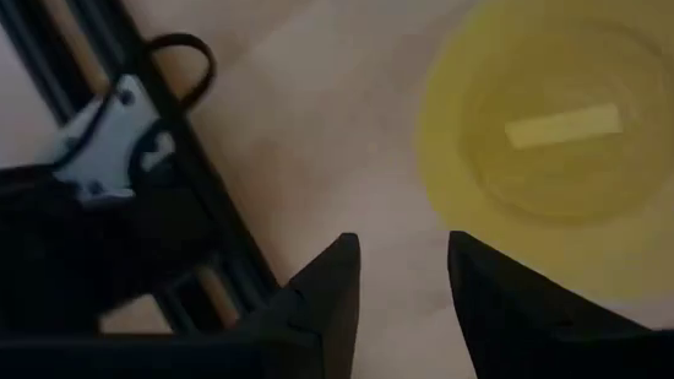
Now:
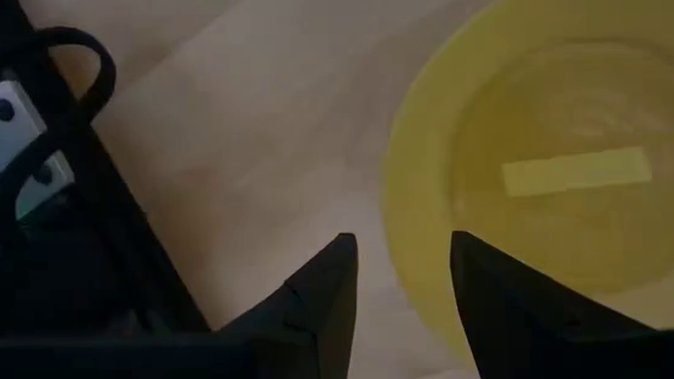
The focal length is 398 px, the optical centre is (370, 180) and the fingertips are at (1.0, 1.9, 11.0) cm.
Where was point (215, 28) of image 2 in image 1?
[282, 30]
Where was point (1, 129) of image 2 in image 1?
[125, 112]
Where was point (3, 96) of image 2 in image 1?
[127, 87]
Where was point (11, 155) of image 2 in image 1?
[135, 131]
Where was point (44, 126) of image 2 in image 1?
[156, 110]
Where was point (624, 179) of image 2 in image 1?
[602, 131]
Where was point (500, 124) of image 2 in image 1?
[504, 91]
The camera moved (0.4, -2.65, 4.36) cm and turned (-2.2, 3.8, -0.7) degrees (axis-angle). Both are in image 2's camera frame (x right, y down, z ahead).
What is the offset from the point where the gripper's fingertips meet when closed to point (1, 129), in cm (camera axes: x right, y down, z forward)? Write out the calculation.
In image 1: (125, 112)
Lens distortion: small
Corrected for the turn = (125, 112) rotated by (2.2, -3.8, 0.7) degrees = (86, 89)
Parallax in x = 86 - 1 = 85 px
Pixels from centre = 86 - 370 = -284 px
Depth = (focal length * move right - pixels from centre * move ahead) / parallax = (398 * 0.4 - (-284) * 4.36) / 85 = (159.2 - (-1238.24)) / 85 = 1397.44 / 85 = 16.4 cm
Right of the camera ≈ -15.4 cm
Down from the camera ≈ -2.2 cm
From the fingertips = (right, down, depth) - fingertips = (-15.4, -2.2, 16.4) - (1.0, 1.9, 11.0) = (-16.4, -4.1, 5.4) cm
Would the fingertips close on that exact spot? no
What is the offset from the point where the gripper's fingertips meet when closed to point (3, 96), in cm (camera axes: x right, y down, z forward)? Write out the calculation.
In image 1: (127, 87)
Lens distortion: small
Corrected for the turn = (127, 87) rotated by (2.2, -3.8, 0.7) degrees = (88, 63)
Parallax in x = 88 - 3 = 85 px
Pixels from centre = 88 - 370 = -282 px
Depth = (focal length * move right - pixels from centre * move ahead) / parallax = (398 * 0.4 - (-282) * 4.36) / 85 = (159.2 - (-1229.52)) / 85 = 1388.72 / 85 = 16.3 cm
Right of the camera ≈ -15.3 cm
Down from the camera ≈ -3.5 cm
From the fingertips = (right, down, depth) - fingertips = (-15.3, -3.5, 16.3) - (1.0, 1.9, 11.0) = (-16.3, -5.4, 5.3) cm
Would the fingertips close on that exact spot? no
